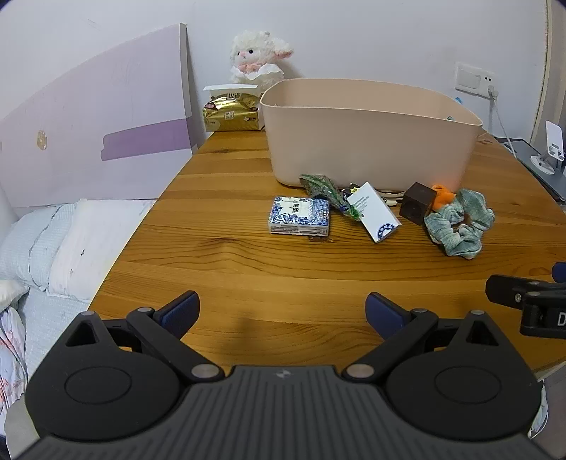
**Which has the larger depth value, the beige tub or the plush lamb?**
the plush lamb

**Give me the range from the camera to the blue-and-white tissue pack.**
about 0.284 m

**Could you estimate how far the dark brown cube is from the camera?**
about 0.279 m

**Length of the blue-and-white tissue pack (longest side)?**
about 0.064 m

